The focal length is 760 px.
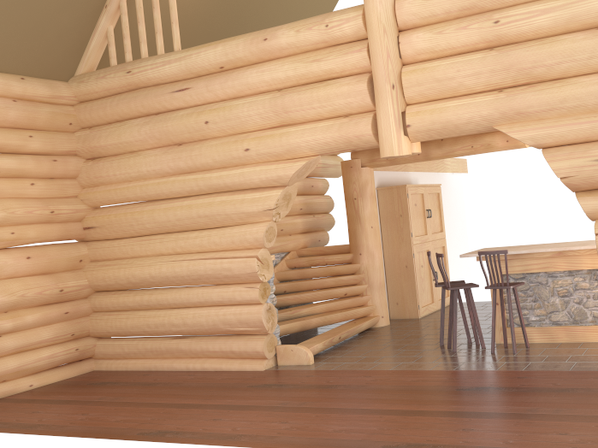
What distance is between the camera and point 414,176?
50.7 ft

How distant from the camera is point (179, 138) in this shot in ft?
35.3

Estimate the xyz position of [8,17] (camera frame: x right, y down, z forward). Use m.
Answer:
(-3.84, -2.73, 10.26)

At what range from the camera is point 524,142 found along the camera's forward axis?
27.3ft

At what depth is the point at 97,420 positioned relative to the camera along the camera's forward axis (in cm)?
834

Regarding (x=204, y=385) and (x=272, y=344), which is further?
(x=272, y=344)

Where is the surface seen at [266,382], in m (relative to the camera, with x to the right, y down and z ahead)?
(-0.40, 1.95, 9.34)

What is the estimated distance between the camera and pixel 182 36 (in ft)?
42.9

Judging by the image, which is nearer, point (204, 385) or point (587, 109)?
point (587, 109)

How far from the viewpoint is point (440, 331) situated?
35.5 feet

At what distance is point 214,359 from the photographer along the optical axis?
10.6m

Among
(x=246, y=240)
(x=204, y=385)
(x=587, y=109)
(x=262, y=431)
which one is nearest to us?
(x=262, y=431)

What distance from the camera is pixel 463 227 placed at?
17.9 m

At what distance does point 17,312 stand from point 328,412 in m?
5.22

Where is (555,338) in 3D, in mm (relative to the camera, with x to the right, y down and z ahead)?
(3388, 1519, 9846)

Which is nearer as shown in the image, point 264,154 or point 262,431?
point 262,431

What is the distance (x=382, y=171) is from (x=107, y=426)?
7.68m

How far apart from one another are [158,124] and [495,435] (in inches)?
263

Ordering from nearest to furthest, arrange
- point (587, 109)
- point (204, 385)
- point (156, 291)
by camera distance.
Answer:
point (587, 109) → point (204, 385) → point (156, 291)

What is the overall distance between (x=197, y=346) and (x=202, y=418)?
2.88m

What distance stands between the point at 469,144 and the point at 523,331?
3517mm

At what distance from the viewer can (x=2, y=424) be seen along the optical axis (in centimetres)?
866

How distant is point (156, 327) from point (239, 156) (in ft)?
9.28
